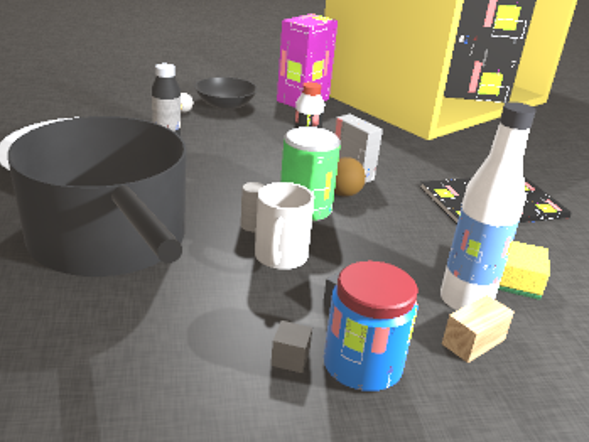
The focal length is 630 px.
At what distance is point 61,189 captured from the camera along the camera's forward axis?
2.120 ft

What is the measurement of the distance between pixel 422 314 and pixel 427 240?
162 millimetres

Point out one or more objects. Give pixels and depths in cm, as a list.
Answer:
- cube (291, 346): 58.8 cm
- pot (91, 215): 66.2 cm
- block (476, 328): 62.1 cm
- bowl (226, 90): 123.9 cm

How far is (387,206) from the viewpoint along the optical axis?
905 millimetres

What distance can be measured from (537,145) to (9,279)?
91.0cm

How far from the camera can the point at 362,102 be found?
1.23 m

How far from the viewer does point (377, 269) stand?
0.58m

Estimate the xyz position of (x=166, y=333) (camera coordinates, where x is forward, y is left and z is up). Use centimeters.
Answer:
(63.4, 13.1, -11.4)

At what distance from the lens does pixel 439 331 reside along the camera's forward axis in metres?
0.67

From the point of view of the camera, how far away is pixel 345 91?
1.26 metres

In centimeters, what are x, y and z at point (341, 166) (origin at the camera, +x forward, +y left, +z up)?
(88.9, -6.6, 7.7)

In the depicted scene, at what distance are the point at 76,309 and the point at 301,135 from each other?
35.5cm

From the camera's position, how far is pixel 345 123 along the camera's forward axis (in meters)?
0.95

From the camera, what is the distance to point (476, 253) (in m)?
0.67

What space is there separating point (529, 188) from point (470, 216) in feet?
1.20
